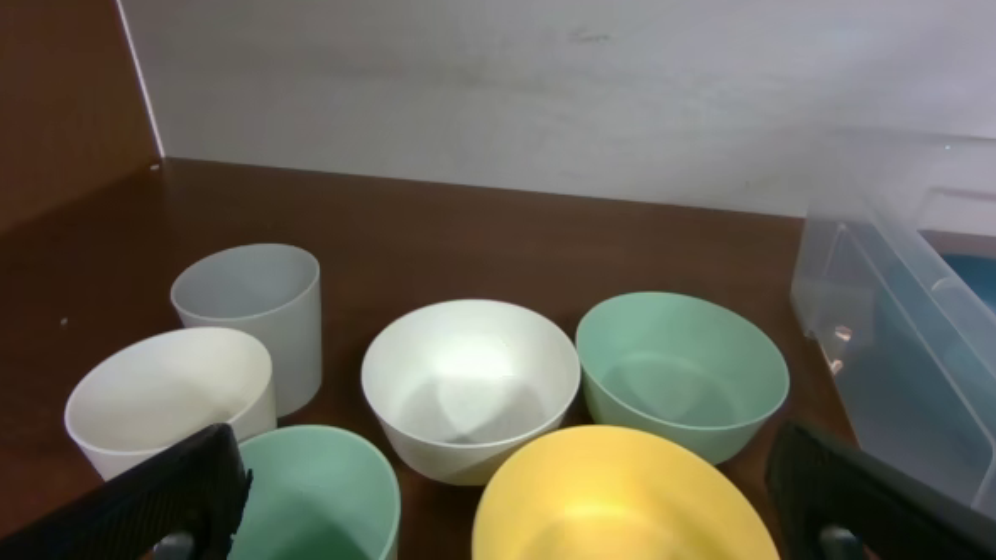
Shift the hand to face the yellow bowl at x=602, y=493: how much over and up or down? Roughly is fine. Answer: Right by 4 cm, down by 15 cm
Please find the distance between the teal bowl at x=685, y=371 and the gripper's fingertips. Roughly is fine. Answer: Around 30 cm
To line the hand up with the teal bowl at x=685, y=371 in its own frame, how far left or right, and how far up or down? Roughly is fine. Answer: Right by 12 cm, down by 16 cm
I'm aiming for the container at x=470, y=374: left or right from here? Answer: Left
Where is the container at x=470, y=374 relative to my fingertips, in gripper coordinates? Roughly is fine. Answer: Left by 3 cm, down by 15 cm, forward by 21 cm
